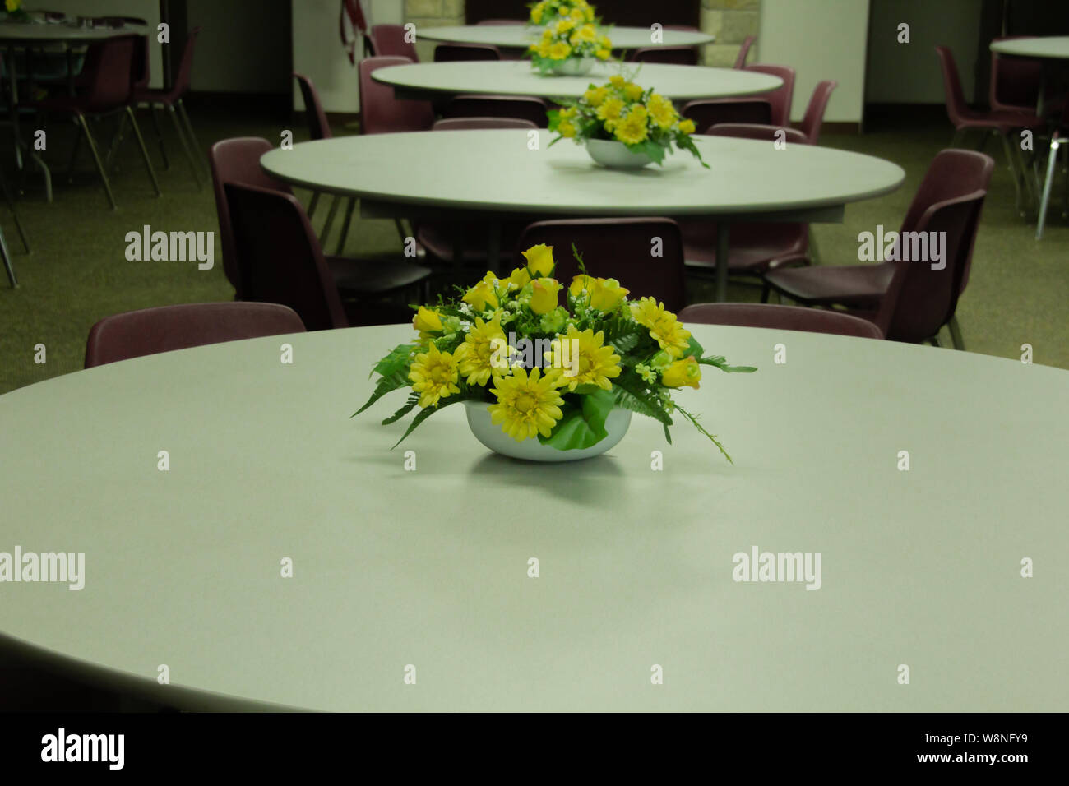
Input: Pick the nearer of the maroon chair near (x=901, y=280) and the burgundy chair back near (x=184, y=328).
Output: The burgundy chair back sits closer.
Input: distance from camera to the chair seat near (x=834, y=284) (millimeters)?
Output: 4870 millimeters, roughly.
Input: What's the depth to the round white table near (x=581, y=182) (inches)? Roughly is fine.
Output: About 183 inches from the camera.
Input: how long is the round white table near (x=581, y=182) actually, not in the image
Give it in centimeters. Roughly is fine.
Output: My estimate is 145 centimeters.
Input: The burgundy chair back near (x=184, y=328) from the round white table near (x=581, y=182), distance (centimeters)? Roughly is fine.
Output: About 138 centimeters, straight-line.
